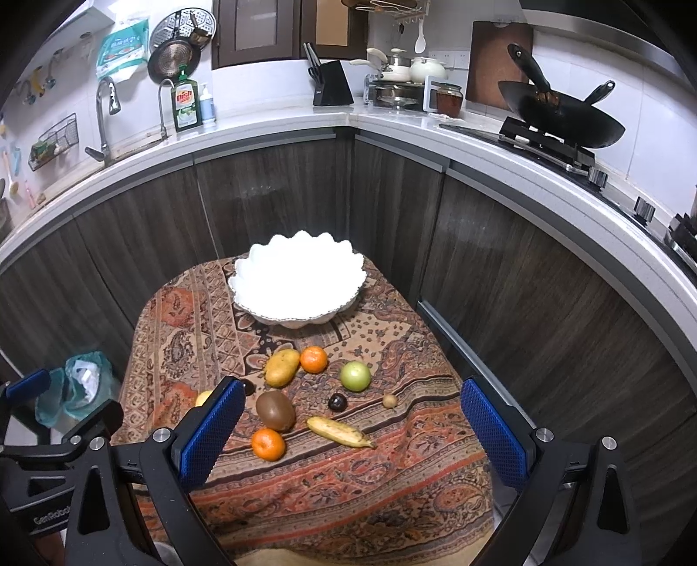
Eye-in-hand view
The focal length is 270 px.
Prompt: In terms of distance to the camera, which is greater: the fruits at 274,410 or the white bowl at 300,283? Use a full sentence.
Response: In this photo, of the fruits at 274,410 and the white bowl at 300,283, the more distant one is the white bowl.

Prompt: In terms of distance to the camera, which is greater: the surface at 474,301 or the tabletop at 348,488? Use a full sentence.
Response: In this photo, of the surface at 474,301 and the tabletop at 348,488, the more distant one is the surface at 474,301.

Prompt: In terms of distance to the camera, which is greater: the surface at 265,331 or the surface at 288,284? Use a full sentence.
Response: In this photo, of the surface at 265,331 and the surface at 288,284, the more distant one is the surface at 288,284.

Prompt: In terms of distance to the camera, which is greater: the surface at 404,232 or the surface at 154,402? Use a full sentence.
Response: In this photo, of the surface at 404,232 and the surface at 154,402, the more distant one is the surface at 404,232.

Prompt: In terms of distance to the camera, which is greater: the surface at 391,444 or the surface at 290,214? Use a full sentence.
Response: In this photo, of the surface at 391,444 and the surface at 290,214, the more distant one is the surface at 290,214.

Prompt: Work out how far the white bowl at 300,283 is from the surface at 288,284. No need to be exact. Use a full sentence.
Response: The distance separating the white bowl at 300,283 and the surface at 288,284 is roughly 3 cm.

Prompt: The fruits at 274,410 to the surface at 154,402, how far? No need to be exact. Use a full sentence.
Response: In the real scene, the fruits at 274,410 and the surface at 154,402 are separated by 25 cm, point to point.

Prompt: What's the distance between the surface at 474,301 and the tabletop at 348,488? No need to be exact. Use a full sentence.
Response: distance from the surface at 474,301 to the tabletop at 348,488 is roughly 40 cm

